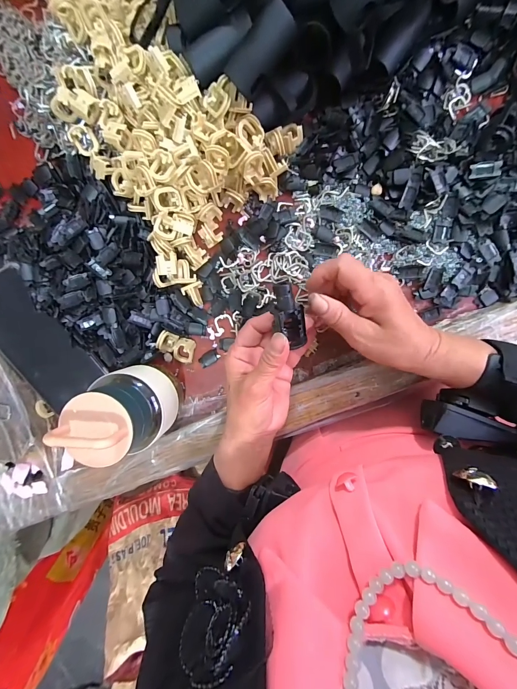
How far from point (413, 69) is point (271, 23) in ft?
0.463

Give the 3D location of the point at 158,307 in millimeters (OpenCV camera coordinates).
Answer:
(-105, -39, 313)

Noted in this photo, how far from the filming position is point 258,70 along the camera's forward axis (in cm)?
24.5

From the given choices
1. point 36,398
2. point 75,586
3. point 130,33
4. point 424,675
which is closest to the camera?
point 424,675

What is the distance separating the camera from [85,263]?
29.4 cm

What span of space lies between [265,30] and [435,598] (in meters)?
0.387

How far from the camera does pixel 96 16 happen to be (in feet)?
0.911

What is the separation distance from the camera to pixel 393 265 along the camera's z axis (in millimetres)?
302

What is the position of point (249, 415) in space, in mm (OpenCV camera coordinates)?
(-8, 59, 245)

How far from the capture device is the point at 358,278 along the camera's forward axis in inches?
8.74

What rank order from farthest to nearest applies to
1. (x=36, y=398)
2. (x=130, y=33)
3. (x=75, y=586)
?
1. (x=75, y=586)
2. (x=36, y=398)
3. (x=130, y=33)

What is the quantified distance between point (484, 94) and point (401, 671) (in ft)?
1.461

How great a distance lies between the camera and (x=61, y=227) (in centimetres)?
29.2

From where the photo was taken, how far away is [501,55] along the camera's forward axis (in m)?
0.276

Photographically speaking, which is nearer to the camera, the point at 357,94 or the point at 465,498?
the point at 465,498

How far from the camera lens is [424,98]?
27.7cm

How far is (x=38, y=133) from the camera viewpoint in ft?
1.040

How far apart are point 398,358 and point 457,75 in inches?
10.82

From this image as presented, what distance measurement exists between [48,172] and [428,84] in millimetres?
391

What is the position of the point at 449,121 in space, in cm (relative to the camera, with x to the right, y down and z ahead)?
(17.8, -20.7, 27.6)

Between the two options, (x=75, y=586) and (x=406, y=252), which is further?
(x=75, y=586)
